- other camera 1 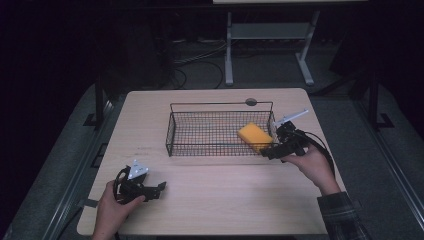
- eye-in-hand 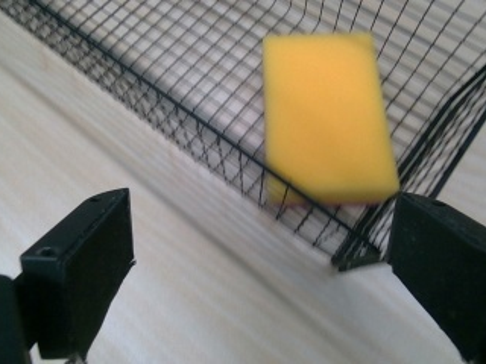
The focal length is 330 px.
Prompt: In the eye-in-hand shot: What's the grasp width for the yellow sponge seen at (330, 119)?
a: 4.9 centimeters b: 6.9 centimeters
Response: b: 6.9 centimeters

